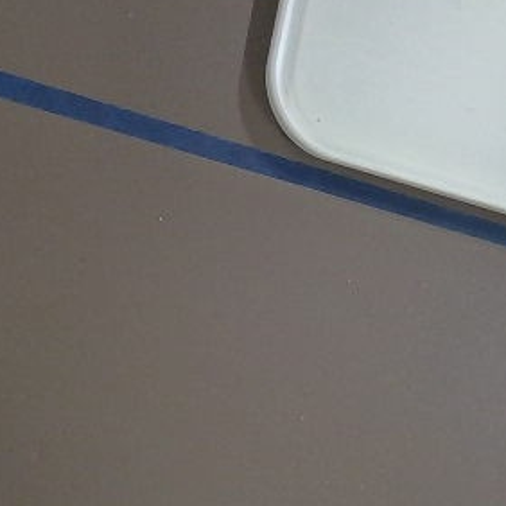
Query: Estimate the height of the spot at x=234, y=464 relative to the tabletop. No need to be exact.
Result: 0 millimeters.
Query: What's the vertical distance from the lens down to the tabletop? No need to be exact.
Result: 328 millimeters.
